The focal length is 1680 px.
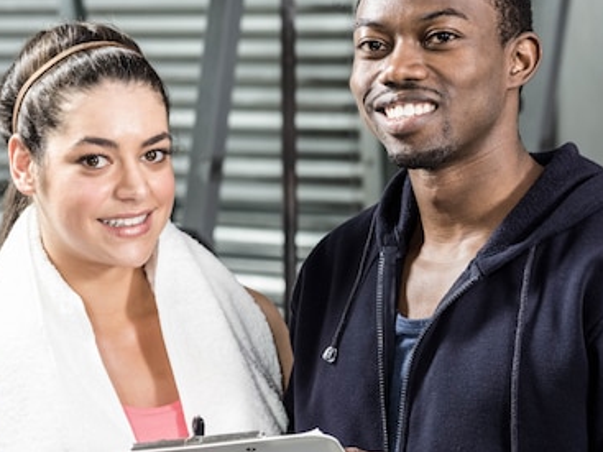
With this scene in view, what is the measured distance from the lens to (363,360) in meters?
1.92

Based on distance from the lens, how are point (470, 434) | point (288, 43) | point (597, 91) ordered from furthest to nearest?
point (597, 91) → point (288, 43) → point (470, 434)

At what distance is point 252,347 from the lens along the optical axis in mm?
2192

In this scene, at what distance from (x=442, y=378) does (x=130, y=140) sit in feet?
1.63

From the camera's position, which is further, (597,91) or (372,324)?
(597,91)

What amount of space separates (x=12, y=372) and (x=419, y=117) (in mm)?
587

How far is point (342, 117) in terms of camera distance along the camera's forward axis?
4441mm

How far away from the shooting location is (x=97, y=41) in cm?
212

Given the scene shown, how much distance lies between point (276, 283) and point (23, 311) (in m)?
2.48

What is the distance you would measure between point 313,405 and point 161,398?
0.73 feet

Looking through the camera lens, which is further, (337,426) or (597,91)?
(597,91)

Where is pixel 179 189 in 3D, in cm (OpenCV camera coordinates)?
(-35, -10, 489)

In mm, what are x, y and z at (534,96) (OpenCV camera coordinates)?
(538, -300, 3852)

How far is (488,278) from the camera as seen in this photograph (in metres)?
1.84

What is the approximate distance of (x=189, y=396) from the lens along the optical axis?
2.07 meters

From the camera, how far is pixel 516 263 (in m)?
1.83

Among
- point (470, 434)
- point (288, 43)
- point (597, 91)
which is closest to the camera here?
point (470, 434)

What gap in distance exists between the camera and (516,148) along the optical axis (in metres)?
1.90

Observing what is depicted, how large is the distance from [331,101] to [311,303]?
2.44m

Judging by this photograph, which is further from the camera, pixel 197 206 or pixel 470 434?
pixel 197 206

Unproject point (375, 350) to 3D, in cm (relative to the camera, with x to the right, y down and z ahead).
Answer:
(8, 14, 191)

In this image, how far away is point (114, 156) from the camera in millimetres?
2031

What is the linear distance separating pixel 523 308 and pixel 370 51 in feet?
1.14
